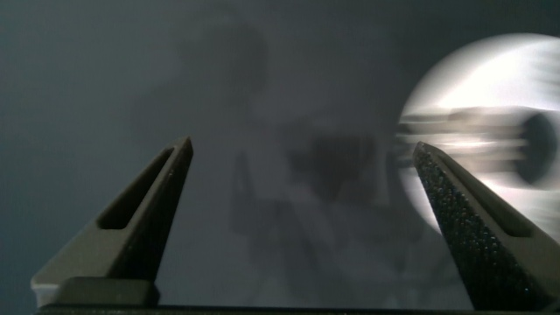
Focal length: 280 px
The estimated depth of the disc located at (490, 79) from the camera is 7.3 in.
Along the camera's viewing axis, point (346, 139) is 8.0 in out.
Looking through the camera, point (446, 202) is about 4.0 in away.
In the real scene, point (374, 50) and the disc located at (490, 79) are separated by 3.0 in, point to point.
